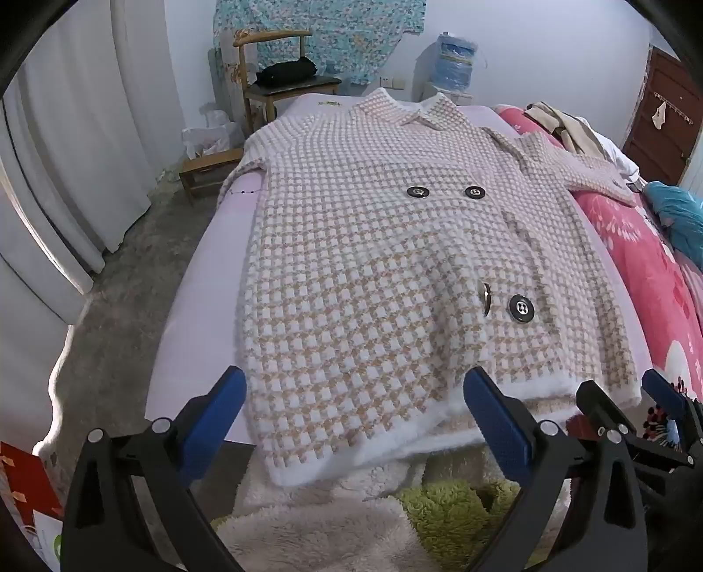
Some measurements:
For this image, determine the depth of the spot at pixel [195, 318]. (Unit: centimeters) 21.3 cm or so.
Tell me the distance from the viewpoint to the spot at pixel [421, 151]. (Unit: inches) Close to 14.2 in.
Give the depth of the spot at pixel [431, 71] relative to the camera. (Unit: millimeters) 1245 mm, roughly.
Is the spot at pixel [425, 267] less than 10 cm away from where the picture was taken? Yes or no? no
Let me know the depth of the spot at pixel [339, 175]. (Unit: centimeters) Looks like 31.6 cm.
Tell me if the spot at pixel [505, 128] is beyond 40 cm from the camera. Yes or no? yes
